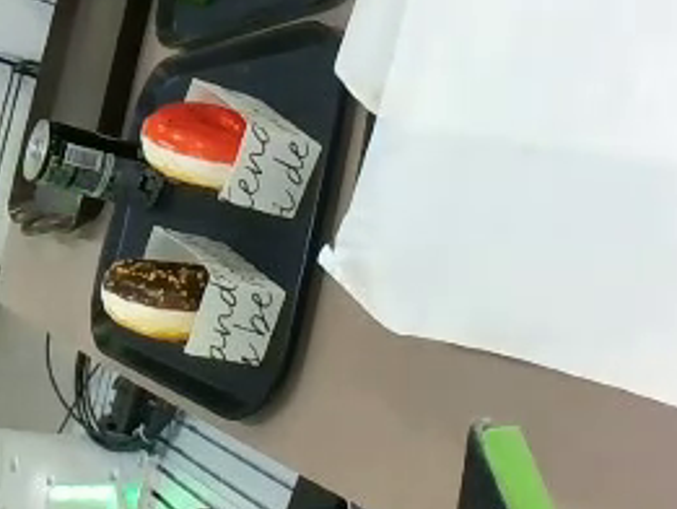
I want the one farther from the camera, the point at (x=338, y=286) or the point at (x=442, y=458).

the point at (x=338, y=286)

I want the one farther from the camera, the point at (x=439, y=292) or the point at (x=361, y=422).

the point at (x=361, y=422)

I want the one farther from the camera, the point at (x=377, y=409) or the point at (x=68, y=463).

the point at (x=68, y=463)

